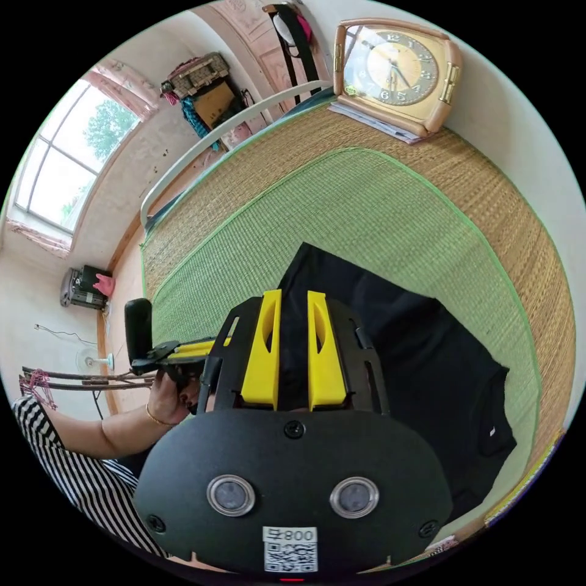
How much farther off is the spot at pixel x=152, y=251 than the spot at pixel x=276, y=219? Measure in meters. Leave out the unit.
0.133
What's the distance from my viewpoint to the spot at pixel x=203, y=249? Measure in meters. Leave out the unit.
0.338
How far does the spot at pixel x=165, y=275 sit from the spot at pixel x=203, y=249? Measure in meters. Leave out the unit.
0.154
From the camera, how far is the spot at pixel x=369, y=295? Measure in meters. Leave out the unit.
0.214
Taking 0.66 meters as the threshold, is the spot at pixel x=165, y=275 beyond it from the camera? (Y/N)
N
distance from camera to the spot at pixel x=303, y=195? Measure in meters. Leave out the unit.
0.284
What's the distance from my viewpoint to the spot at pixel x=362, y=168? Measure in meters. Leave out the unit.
0.256
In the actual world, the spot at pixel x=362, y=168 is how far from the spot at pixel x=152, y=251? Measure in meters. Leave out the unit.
0.614
